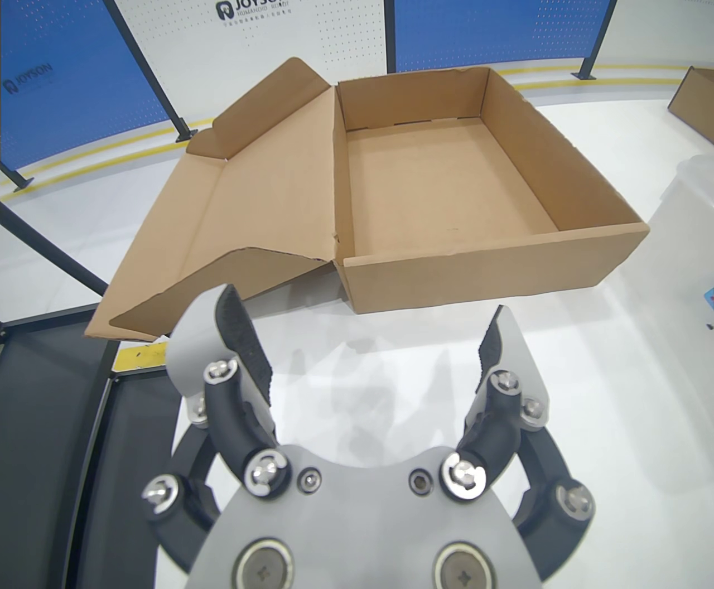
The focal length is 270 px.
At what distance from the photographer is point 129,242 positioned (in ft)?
3.389

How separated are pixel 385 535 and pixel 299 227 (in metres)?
0.201

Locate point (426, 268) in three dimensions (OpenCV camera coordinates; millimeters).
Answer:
(50, -19, 185)

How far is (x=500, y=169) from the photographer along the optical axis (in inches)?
12.22

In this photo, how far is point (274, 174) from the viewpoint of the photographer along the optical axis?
294 millimetres

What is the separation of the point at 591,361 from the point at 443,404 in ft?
0.378

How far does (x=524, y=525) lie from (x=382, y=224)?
261mm

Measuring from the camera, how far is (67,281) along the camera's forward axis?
3.211 feet

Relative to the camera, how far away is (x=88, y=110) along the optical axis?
136.9 cm

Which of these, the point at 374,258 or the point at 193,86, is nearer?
the point at 374,258

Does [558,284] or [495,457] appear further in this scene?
[558,284]

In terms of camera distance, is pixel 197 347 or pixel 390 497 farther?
pixel 197 347

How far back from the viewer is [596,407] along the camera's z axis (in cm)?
17.1

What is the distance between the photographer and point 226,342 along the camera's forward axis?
3.51 inches

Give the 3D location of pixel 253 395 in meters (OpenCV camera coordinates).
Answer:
(-0.033, 0.033, 0.087)

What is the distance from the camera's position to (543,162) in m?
0.262

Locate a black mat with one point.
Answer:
(51,445)

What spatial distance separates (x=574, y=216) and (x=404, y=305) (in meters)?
0.175
